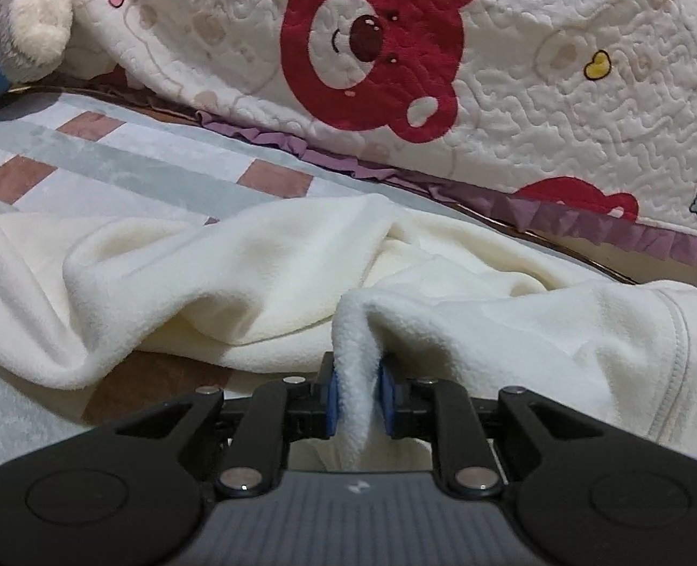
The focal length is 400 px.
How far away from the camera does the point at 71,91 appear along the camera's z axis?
1.374 feet

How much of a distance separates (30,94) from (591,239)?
82.0 cm

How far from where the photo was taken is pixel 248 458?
0.223ft

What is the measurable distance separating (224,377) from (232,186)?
21.3 cm

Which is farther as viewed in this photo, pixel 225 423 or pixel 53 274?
pixel 53 274

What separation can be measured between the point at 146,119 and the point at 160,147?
0.077 m

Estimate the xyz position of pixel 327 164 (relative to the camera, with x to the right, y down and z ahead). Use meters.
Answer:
(-0.025, -0.138, 0.461)

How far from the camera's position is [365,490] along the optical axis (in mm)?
61

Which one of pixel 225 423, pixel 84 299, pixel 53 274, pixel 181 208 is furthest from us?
pixel 181 208

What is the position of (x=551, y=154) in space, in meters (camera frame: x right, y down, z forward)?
(0.250, -0.157, 0.436)

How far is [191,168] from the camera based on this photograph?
1.226 feet

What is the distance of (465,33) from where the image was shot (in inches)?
14.37

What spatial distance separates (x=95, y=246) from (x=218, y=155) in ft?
0.858

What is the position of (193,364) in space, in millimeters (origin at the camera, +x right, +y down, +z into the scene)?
(-92, 48, 224)

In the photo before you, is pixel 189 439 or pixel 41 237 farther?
pixel 41 237

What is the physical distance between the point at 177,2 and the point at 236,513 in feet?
1.739

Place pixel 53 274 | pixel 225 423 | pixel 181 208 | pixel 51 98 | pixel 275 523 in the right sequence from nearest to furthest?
pixel 275 523 < pixel 225 423 < pixel 53 274 < pixel 181 208 < pixel 51 98

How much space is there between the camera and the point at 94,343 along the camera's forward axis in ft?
0.510

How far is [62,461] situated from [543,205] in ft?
1.761

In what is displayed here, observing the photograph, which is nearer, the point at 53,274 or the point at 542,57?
the point at 53,274

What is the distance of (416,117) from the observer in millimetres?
430

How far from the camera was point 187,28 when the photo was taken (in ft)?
1.302

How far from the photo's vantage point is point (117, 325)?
15.0 cm
